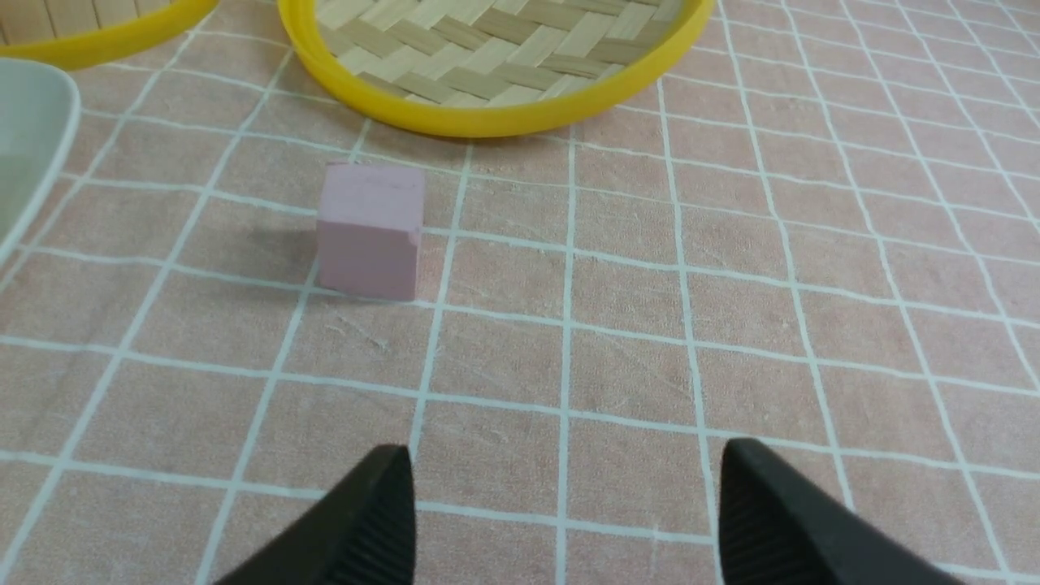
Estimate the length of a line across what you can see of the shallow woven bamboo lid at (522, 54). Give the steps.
Physical size ≈ 15.4 cm
Opposite edges: (332, 54), (644, 54)
Size in pixels = 644 − 332 = 312 px
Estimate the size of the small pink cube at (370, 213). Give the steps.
Physical size ≈ 4.7 cm
Opposite edges: (363, 296), (375, 165)
Size in pixels = √((375 − 363)² + (296 − 165)²) = 132 px
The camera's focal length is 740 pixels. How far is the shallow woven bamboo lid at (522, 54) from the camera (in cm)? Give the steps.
Distance = focal length × physical size / size in pixels = 740 × 15.4 / 312 = 36.5 cm
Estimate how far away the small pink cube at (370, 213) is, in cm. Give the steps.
Distance = focal length × physical size / size in pixels = 740 × 4.7 / 132 = 26.3 cm
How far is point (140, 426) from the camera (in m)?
0.224
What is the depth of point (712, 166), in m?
0.361
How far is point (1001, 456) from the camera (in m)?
0.266
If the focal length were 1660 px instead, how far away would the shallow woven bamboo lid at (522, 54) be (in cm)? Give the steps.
Distance = focal length × physical size / size in pixels = 1660 × 15.4 / 312 = 81.9 cm
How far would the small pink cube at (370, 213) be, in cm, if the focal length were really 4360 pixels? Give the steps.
Distance = focal length × physical size / size in pixels = 4360 × 4.7 / 132 = 155.2 cm
